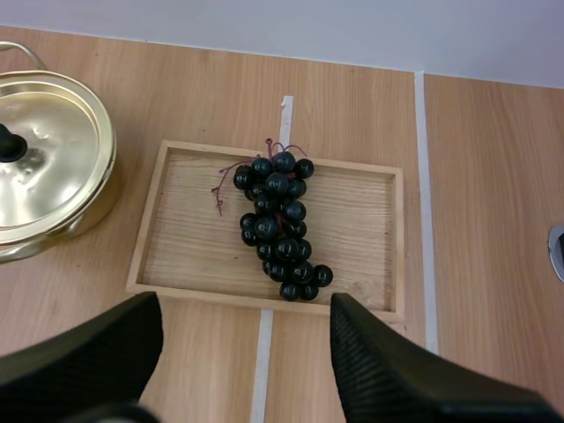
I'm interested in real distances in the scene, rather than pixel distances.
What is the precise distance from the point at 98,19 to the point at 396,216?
1.363 ft

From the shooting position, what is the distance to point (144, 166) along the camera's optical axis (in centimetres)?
37.8

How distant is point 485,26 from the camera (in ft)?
1.200

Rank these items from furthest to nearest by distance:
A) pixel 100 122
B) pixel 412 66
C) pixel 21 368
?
pixel 412 66
pixel 100 122
pixel 21 368

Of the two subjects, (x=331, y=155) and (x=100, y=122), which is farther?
(x=331, y=155)

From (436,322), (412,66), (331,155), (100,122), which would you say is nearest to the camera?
(100,122)

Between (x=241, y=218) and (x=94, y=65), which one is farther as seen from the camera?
(x=94, y=65)

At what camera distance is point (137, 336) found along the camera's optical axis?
105 millimetres

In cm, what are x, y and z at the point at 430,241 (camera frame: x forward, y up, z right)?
(36.6, -2.9, 15.5)

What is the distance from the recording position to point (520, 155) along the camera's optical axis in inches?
15.92

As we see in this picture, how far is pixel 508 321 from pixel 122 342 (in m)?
0.376

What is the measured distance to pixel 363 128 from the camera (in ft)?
1.334

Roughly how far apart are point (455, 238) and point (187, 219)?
287 millimetres

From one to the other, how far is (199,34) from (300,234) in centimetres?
28.2

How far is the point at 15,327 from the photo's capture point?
320 mm

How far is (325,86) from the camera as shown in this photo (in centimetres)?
42.2

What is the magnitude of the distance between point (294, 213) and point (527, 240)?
0.878 ft

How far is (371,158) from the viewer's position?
394 mm

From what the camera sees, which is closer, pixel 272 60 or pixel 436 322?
pixel 436 322

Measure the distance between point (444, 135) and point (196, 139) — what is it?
0.293 metres

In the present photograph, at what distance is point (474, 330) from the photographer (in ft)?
1.116

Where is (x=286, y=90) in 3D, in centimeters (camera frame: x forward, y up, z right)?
(41.8, 15.3, 0.1)

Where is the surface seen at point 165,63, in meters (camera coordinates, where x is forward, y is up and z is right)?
(0.421, 0.188, -0.150)
